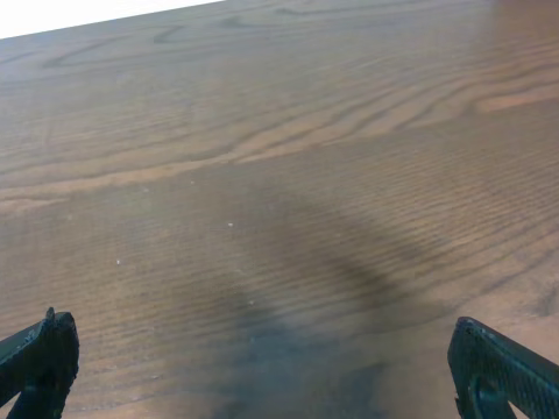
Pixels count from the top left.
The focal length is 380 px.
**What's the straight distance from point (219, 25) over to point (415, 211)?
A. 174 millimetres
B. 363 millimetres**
B.

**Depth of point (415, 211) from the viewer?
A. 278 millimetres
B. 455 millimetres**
A.

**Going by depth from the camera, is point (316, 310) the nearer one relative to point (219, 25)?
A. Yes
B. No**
A.

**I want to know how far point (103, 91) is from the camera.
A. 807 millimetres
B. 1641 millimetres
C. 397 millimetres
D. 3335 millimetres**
C.

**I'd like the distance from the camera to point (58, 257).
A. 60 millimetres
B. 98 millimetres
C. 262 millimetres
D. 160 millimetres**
C.

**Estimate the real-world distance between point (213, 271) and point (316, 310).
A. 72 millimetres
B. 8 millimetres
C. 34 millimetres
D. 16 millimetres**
A.

